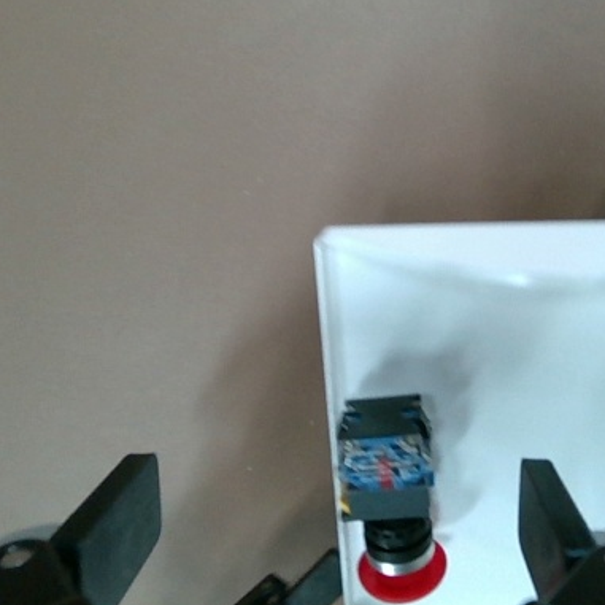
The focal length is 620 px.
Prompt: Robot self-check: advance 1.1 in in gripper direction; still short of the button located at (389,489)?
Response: yes

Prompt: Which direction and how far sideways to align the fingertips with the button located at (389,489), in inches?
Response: 0.5 in to the right

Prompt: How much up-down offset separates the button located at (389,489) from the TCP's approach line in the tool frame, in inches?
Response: 1.3 in down

